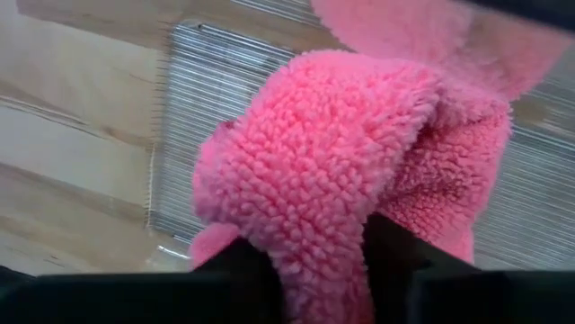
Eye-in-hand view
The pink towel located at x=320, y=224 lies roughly 3.8 centimeters from the fingertips.
